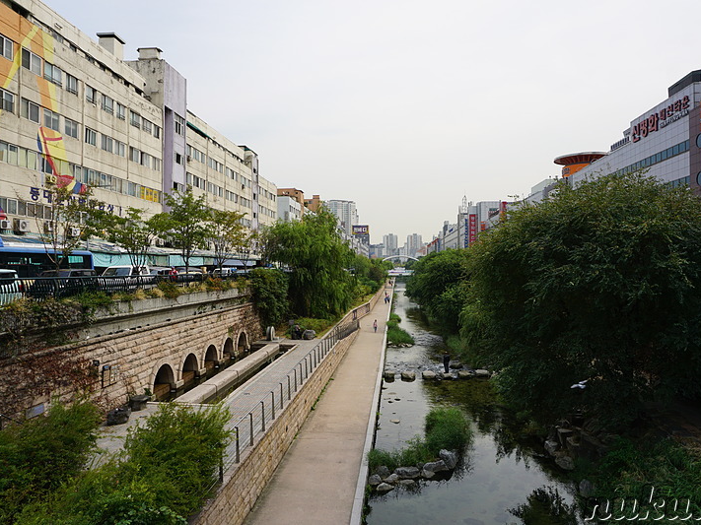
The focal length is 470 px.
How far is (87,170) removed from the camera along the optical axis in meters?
32.6

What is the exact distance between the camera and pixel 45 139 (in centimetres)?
2862

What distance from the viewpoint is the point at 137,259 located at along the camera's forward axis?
3627cm

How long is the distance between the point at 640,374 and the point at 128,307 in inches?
697

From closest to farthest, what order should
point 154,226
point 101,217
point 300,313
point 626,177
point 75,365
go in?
point 75,365 < point 626,177 < point 101,217 < point 154,226 < point 300,313

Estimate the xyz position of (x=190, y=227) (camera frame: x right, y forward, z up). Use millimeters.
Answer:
(-10061, 30184, 2238)

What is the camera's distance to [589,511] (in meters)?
13.8

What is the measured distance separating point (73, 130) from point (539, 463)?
1284 inches

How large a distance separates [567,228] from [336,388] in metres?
13.8

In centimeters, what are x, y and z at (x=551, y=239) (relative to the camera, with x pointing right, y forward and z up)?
(682, 1577, 77)

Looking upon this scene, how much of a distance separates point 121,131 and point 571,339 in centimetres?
3469

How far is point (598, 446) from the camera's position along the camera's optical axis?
51.5 feet

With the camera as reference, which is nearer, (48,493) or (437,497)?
(48,493)

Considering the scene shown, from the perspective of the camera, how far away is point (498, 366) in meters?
18.3

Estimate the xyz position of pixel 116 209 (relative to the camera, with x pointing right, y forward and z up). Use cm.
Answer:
(-1734, 3572, 395)

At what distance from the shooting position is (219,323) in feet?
86.2

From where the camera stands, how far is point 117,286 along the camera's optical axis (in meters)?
17.2

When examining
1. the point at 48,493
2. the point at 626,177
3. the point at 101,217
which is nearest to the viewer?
the point at 48,493

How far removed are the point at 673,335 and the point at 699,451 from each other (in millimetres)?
3229

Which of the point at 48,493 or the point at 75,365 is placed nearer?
the point at 48,493

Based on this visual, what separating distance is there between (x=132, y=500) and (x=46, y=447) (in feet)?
7.03

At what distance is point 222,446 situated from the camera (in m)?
10.3

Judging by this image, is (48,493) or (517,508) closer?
(48,493)
